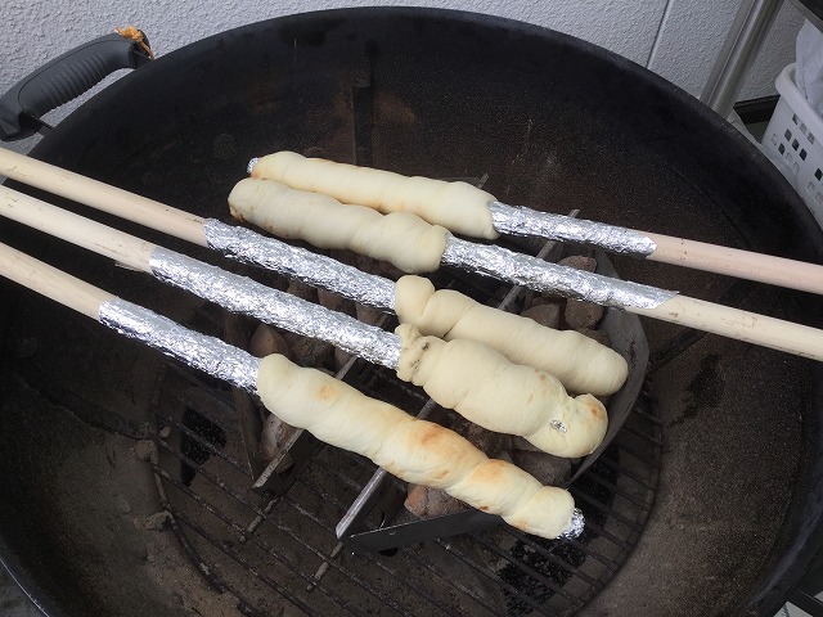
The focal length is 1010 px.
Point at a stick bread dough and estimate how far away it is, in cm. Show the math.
Position in the image: (412, 447)
Opposite edges: (257, 373), (569, 522)
Size in pixels = sqrt((569 - 257)^2 + (522 - 373)^2) = 346 px
Actual size: about 22.2 cm
Distance from the camera = focal length * actual size / size in pixels = 1010 * 22.2 / 346 = 64.8 cm
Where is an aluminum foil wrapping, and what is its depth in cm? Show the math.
Position in the image: (275, 306)
Opposite edges: (149, 260), (399, 355)
Size in pixels = sqrt((399 - 149)^2 + (355 - 260)^2) = 267 px
Actual size: about 18.1 cm
Distance from the camera = focal length * actual size / size in pixels = 1010 * 18.1 / 267 = 68.5 cm
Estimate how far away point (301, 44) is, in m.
0.850
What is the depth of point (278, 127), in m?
0.893
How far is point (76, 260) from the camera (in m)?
0.797
